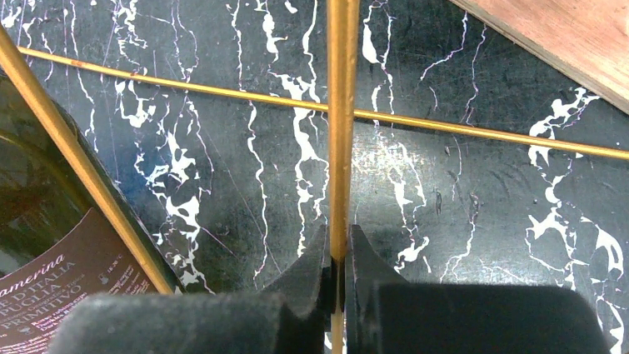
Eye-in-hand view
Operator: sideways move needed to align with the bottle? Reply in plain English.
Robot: It comes to 86 millimeters to the left.
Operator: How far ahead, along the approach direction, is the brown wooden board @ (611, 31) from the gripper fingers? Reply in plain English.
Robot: Around 113 millimeters to go.
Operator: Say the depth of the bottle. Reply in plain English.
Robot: Estimated at 118 millimeters.
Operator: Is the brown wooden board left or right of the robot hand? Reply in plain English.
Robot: The brown wooden board? right.
